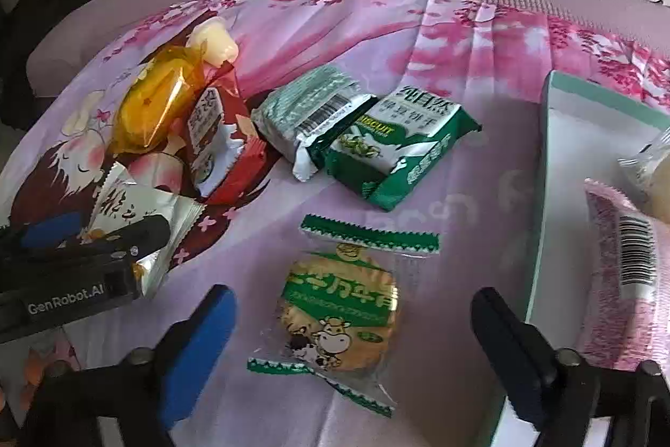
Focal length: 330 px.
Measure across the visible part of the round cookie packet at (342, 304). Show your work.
Actual size ≈ 4.9 cm
Endpoints: (283, 287), (400, 322)
Size in the image = √((400 − 283)² + (322 − 287)²) = 122 px
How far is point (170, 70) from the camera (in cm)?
20.6
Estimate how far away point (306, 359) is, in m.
0.113
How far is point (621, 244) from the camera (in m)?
0.099
